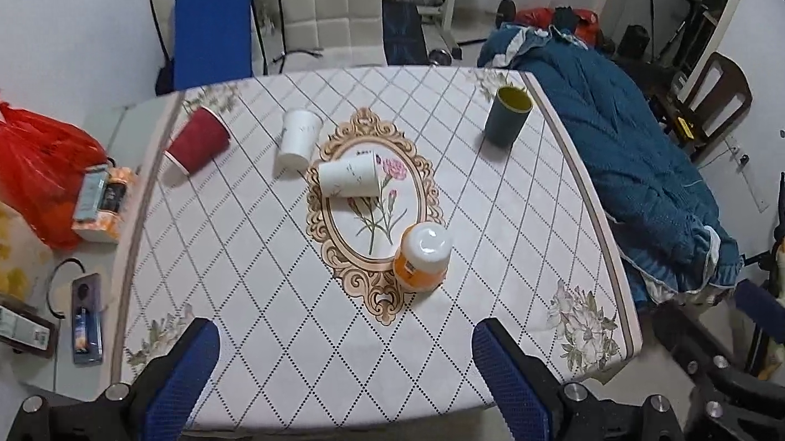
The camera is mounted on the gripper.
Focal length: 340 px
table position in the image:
(453, 347)
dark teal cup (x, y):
(507, 116)
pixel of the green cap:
not found
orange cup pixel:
(422, 257)
